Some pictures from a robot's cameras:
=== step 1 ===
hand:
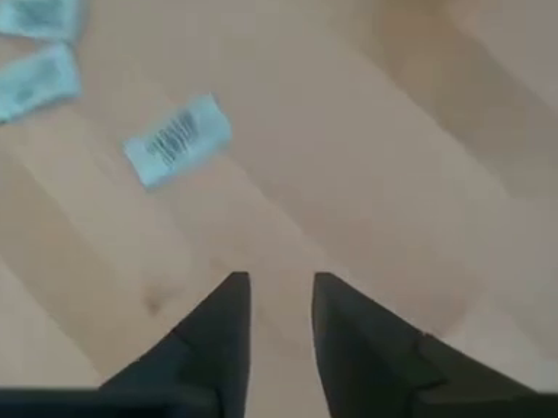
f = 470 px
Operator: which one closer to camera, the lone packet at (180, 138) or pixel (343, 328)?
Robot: Pixel (343, 328)
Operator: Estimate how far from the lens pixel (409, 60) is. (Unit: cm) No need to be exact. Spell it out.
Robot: Twenty-seven centimetres
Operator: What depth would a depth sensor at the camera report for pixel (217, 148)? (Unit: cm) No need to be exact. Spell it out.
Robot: Twenty-seven centimetres
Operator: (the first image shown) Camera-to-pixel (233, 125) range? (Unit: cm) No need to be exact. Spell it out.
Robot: Twenty-seven centimetres
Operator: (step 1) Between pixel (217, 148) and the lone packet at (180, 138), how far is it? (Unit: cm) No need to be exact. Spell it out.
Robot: Two centimetres
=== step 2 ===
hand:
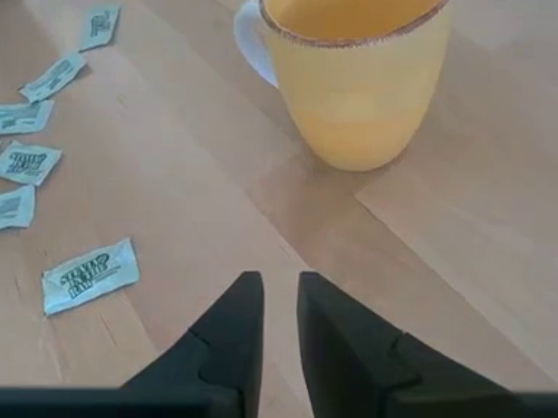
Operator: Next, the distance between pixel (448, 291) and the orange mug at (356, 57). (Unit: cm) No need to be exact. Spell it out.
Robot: Twelve centimetres
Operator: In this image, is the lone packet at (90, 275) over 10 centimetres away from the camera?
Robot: Yes
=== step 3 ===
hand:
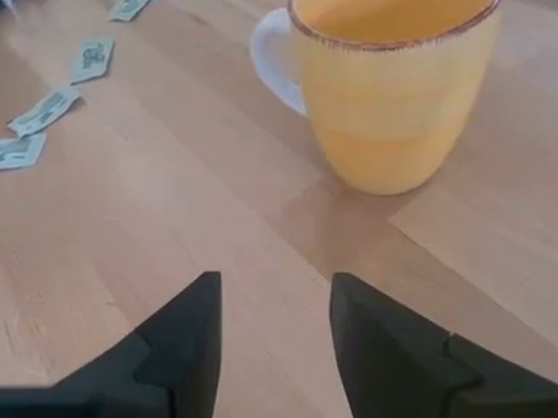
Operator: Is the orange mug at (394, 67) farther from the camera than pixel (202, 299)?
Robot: Yes
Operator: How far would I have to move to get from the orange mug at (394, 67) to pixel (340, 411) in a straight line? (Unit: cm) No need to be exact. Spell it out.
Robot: Fourteen centimetres
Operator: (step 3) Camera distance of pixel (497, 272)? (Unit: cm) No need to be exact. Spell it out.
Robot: Twenty-three centimetres
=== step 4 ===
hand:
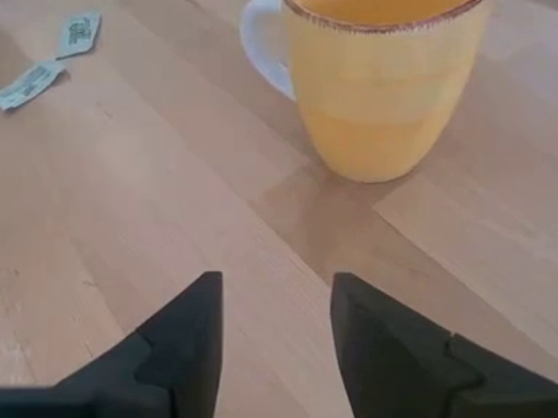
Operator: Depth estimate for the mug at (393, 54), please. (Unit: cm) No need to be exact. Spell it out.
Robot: Nineteen centimetres
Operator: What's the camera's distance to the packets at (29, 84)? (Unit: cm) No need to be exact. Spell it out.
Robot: Thirty-six centimetres
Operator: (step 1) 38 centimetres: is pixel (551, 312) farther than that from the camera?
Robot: No
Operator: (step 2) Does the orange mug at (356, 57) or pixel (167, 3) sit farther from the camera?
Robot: Pixel (167, 3)
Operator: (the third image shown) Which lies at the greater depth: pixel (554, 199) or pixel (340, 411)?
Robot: Pixel (554, 199)
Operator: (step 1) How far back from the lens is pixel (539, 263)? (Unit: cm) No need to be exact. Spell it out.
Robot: Twenty-five centimetres
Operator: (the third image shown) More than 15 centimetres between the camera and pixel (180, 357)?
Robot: No
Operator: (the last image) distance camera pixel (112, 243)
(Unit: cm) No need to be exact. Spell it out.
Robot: Twenty-six centimetres
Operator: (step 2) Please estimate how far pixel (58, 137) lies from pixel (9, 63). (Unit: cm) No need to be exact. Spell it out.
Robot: Fourteen centimetres
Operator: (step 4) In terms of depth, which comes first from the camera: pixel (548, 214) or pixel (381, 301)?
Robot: Pixel (381, 301)
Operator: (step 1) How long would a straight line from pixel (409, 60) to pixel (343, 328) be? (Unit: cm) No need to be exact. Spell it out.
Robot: Twenty-two centimetres
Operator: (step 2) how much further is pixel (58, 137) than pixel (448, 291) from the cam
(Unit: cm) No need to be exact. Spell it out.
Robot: Twelve centimetres
